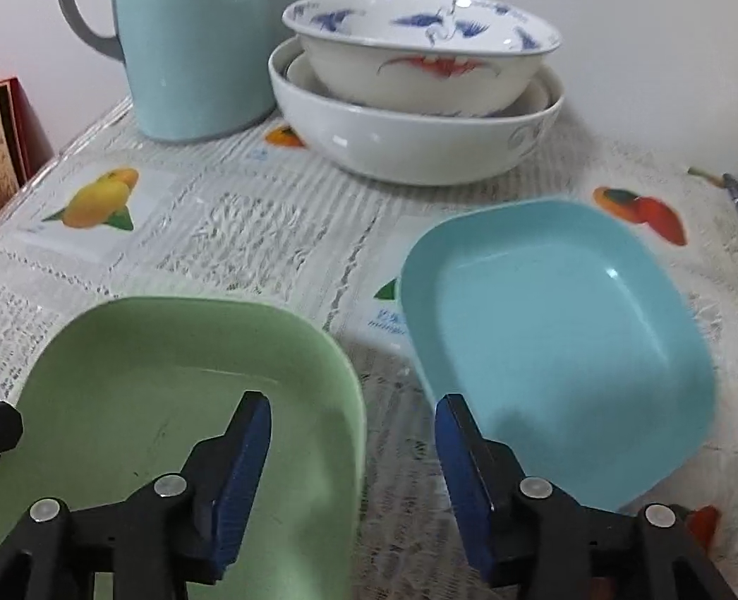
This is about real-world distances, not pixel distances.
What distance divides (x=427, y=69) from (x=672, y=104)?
0.30 metres

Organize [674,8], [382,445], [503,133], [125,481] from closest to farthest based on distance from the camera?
[125,481] → [382,445] → [503,133] → [674,8]

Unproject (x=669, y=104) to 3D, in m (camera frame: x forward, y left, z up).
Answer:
(0.312, -0.290, 0.184)

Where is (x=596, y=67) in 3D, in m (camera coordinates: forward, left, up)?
(0.313, -0.208, 0.208)

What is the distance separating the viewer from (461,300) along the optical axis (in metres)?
0.20

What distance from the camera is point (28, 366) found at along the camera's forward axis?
17.2cm

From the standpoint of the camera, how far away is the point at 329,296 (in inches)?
8.09

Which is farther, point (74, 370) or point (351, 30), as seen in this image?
point (351, 30)

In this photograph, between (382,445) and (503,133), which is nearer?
(382,445)

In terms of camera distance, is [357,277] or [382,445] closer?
[382,445]

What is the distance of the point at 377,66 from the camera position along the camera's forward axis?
0.20 metres

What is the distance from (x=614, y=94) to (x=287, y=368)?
37.9cm

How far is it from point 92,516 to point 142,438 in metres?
0.09

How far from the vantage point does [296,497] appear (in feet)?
0.46

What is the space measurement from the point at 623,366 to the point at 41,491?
25.4 centimetres

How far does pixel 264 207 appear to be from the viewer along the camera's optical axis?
0.25 meters

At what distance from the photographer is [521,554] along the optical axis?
0.06m

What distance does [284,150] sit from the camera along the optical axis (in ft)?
0.96

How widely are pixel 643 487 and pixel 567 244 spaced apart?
0.418 ft

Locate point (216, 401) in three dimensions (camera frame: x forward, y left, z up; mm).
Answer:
(151, 56, -38)

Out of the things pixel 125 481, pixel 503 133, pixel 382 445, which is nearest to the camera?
pixel 125 481

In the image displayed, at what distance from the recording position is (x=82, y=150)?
302 mm

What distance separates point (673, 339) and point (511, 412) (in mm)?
94
